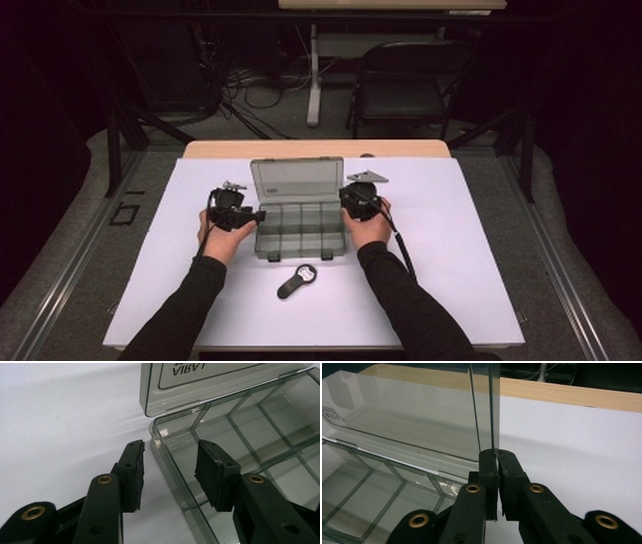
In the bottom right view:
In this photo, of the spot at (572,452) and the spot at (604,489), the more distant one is the spot at (572,452).
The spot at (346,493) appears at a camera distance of 17.2 cm.
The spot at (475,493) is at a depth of 6.9 cm.
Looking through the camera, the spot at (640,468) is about 16.4 cm away.
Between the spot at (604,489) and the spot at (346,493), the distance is 25.9 cm.
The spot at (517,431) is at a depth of 21.2 cm.
